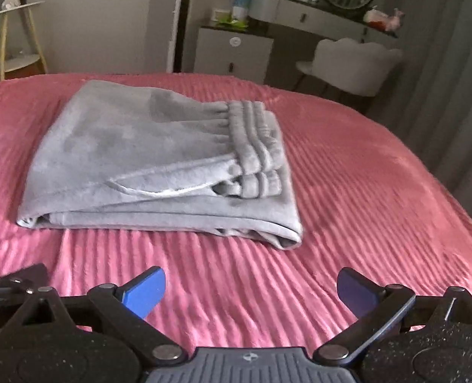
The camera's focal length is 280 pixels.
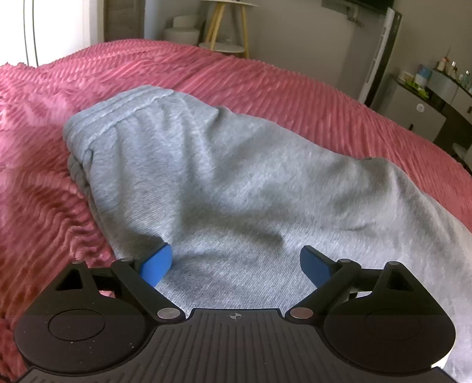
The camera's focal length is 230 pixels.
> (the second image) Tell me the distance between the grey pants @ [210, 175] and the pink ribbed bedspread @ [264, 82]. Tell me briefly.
roughly 31 cm
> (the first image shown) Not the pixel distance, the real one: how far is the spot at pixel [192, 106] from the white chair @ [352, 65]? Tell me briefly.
Close to 122 cm.
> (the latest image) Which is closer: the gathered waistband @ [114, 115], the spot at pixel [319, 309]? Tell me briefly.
The spot at pixel [319, 309] is the nearer one.
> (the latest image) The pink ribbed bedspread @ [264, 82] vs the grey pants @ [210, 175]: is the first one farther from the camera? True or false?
true
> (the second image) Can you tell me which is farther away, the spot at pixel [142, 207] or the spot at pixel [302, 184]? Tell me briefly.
It would be the spot at pixel [302, 184].
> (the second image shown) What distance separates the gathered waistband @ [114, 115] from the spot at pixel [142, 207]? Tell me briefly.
My estimate is 10 cm.
